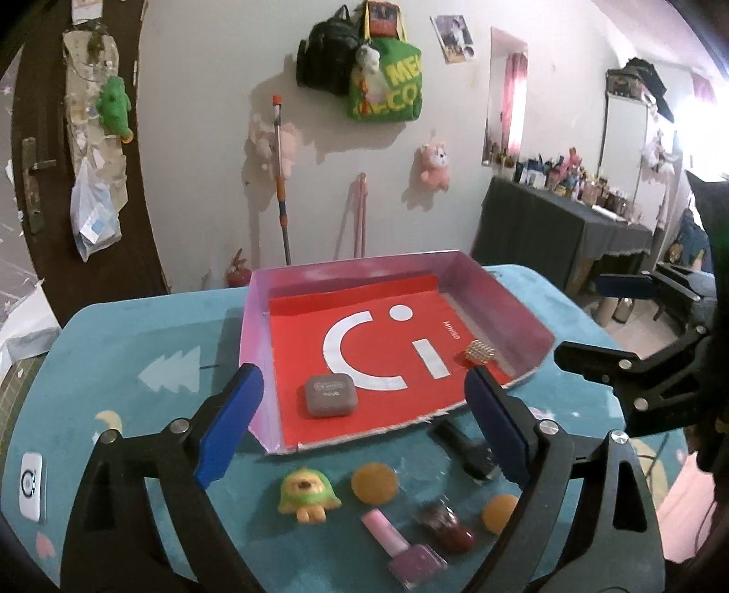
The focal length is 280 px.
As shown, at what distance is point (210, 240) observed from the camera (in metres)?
1.222

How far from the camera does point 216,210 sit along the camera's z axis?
115.7 centimetres

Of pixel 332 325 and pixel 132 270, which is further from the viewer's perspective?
pixel 132 270

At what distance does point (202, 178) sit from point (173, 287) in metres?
0.621

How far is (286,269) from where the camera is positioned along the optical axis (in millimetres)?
361

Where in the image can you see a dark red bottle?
[449, 529]

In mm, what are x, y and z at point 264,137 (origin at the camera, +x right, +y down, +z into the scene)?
(-402, -635, 995)

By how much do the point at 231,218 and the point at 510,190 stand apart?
1427mm

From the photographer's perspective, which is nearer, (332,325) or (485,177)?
(332,325)

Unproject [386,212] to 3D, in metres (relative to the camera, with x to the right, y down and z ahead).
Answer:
(0.124, -0.402, 1.395)

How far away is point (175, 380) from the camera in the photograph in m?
0.268

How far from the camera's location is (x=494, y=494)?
0.591ft

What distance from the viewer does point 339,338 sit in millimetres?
349

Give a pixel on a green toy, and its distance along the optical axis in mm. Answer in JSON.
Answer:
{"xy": [305, 493], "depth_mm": 162}

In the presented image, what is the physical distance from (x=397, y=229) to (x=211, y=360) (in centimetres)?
128.8

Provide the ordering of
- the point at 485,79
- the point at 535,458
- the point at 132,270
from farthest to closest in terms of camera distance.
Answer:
the point at 485,79, the point at 132,270, the point at 535,458

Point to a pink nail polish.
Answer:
(401, 548)

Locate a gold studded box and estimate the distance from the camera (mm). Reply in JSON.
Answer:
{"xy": [480, 352], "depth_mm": 300}

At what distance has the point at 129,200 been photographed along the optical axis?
849 millimetres

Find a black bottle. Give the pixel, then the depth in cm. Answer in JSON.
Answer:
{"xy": [465, 449], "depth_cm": 21.0}

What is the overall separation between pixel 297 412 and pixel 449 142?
143.3 centimetres

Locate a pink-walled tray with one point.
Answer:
[255, 329]

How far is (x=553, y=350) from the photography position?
33.0cm
